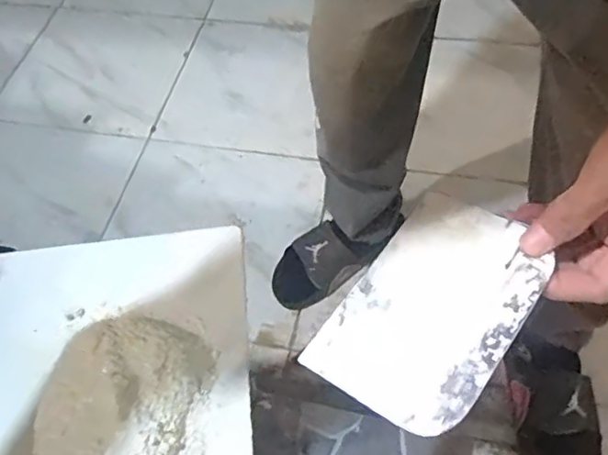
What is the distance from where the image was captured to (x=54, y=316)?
500 millimetres

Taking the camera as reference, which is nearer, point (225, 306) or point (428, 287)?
point (428, 287)

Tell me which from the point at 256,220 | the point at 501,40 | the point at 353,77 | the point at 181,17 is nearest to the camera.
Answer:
the point at 353,77

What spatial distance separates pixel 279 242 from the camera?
1.028m

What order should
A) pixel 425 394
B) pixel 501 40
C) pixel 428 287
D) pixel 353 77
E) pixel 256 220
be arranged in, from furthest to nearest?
1. pixel 501 40
2. pixel 256 220
3. pixel 353 77
4. pixel 428 287
5. pixel 425 394

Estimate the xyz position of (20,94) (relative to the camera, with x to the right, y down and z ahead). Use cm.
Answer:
(-64.7, -30.3, 131.2)

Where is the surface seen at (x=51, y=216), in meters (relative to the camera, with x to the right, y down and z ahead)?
(-0.450, -0.019, 1.025)

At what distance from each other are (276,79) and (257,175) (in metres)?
0.233

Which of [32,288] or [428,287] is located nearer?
[428,287]

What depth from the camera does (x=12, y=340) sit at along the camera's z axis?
19.35 inches

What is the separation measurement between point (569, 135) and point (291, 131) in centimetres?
67.1

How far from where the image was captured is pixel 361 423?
60.5 centimetres

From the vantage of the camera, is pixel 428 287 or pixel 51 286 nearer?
pixel 428 287

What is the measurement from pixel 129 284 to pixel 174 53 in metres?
1.145

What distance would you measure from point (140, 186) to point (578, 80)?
827mm

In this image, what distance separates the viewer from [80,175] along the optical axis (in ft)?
3.606

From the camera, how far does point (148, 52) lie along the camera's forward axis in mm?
1486

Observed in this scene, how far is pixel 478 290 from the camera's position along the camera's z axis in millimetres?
338

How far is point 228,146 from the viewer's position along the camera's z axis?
116.6cm

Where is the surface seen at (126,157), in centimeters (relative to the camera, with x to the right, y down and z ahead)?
(-35.8, -14.2, 115.8)

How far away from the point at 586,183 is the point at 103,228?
91.0 cm

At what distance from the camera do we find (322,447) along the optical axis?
596mm

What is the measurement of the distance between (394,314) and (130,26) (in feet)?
4.583
